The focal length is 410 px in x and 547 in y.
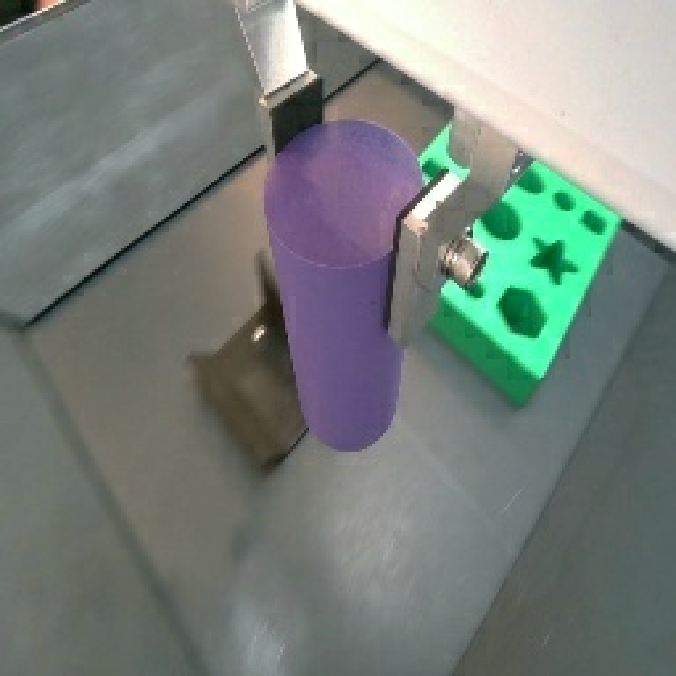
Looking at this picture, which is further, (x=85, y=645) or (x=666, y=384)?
(x=666, y=384)

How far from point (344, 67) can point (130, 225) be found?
0.39m

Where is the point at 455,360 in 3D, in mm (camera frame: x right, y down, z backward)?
(143, 19, -469)

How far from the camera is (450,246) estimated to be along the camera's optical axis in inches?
4.20

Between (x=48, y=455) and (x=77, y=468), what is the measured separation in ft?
0.09

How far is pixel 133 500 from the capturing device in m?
0.40

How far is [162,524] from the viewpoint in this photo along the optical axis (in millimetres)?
387

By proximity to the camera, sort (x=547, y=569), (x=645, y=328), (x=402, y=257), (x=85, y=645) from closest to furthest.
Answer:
(x=402, y=257)
(x=85, y=645)
(x=547, y=569)
(x=645, y=328)

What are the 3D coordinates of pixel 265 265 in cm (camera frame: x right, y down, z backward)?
(-6.8, -5.7, -43.2)

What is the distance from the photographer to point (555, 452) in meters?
0.43

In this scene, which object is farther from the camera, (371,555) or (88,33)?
(88,33)

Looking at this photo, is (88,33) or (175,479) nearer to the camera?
(175,479)

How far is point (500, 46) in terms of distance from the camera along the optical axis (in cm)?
6.6

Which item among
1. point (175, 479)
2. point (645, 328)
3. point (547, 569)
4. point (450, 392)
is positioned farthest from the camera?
point (645, 328)

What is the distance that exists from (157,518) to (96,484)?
63mm

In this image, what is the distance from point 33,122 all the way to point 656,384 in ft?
2.33

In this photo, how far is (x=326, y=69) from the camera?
0.65m

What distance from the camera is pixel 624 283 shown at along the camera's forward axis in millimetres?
521

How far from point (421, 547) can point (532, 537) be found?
0.342 feet

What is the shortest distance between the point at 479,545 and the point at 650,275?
0.37 m

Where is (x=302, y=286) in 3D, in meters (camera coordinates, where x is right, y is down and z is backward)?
(-0.008, -0.011, -0.122)

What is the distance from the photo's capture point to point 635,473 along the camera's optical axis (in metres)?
0.37

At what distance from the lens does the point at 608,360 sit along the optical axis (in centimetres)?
47.5
